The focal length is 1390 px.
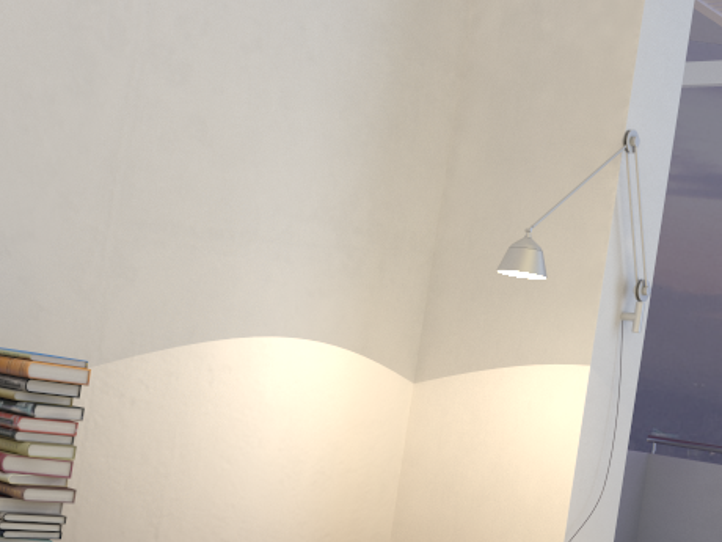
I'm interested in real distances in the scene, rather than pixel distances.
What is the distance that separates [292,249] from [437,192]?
83 centimetres

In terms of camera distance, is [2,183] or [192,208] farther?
[192,208]

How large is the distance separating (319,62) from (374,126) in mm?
365

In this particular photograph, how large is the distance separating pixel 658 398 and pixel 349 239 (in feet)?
22.5

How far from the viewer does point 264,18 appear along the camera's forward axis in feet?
14.7

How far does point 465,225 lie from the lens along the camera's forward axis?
17.2 ft

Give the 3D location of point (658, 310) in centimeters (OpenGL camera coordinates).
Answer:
(232, -32, -1128)

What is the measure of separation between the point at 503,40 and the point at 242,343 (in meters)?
1.59

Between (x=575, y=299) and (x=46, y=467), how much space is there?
2.20 metres

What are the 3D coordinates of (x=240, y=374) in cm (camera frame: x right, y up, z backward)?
(-39, -34, -451)

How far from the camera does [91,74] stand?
394 centimetres

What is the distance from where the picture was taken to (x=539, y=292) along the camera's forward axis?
4.99m

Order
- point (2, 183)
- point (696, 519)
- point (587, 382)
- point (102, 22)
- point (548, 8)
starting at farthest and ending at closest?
point (696, 519)
point (548, 8)
point (587, 382)
point (102, 22)
point (2, 183)

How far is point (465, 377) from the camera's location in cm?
512

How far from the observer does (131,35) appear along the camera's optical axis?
4052 mm

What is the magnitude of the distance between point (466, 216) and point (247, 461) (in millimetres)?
1310

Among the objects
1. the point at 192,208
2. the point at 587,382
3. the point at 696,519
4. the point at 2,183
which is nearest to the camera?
the point at 2,183

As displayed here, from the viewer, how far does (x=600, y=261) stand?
4.87m

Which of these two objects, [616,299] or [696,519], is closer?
[616,299]

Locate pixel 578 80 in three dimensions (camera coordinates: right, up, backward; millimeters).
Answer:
(752, 660, -5039)

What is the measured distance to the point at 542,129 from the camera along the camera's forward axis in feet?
16.7

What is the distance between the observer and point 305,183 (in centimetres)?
470

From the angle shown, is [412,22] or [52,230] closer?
[52,230]
